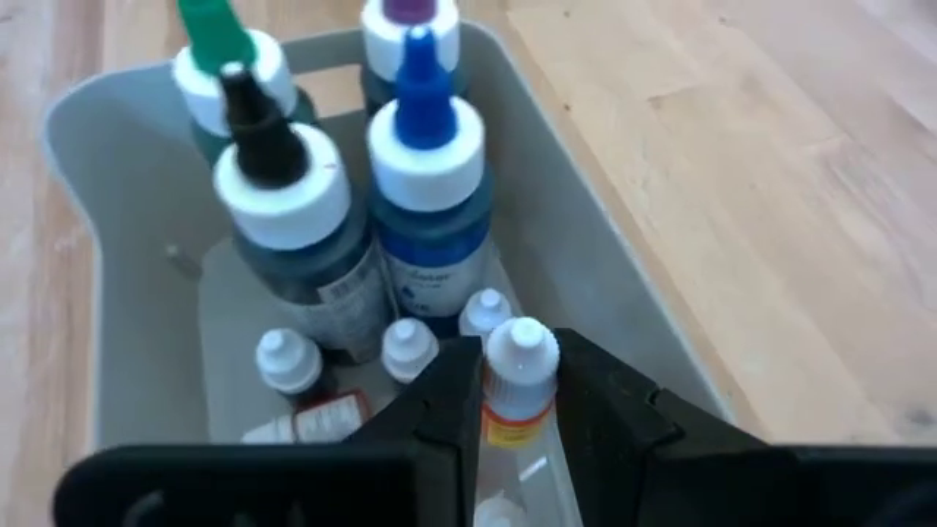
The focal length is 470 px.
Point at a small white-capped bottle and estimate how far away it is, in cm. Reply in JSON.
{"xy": [412, 344], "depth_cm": 13.9}
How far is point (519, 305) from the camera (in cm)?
19.4
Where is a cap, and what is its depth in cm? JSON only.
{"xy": [287, 352], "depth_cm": 13.7}
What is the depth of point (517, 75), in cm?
14.3
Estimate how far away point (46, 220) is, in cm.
20.8
